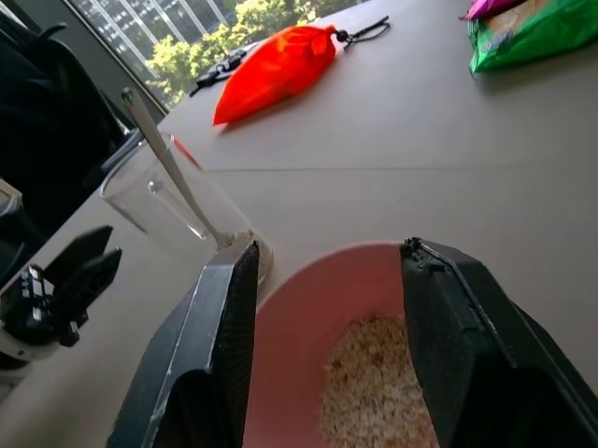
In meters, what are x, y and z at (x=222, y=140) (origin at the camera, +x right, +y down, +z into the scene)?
(-0.099, -0.121, 0.518)

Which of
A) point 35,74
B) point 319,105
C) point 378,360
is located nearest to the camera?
point 378,360

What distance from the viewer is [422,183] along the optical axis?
25.2cm

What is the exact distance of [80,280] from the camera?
0.277 metres

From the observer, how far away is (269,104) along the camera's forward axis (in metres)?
0.509

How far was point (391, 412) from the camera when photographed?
160 mm

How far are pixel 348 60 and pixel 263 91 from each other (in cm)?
11.8

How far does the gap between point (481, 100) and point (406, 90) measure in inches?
3.27

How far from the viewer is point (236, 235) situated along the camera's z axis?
0.302 meters

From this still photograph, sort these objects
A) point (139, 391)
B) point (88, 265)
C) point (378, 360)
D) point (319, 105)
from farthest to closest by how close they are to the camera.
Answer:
point (319, 105), point (88, 265), point (378, 360), point (139, 391)

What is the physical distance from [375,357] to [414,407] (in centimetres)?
2.9

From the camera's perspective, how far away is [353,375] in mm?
181

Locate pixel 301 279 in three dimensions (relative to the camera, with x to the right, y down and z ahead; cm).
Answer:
(0.4, 2.8, 19.3)

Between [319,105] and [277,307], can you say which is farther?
[319,105]

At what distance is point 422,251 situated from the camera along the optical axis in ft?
0.285

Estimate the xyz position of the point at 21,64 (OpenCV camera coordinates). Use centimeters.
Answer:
(-59.8, -36.0, 80.6)

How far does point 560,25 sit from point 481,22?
69mm

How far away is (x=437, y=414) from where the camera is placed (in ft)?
0.240

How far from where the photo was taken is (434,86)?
1.071ft

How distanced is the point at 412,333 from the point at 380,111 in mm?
293

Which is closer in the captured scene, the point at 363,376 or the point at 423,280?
the point at 423,280

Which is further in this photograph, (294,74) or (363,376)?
(294,74)
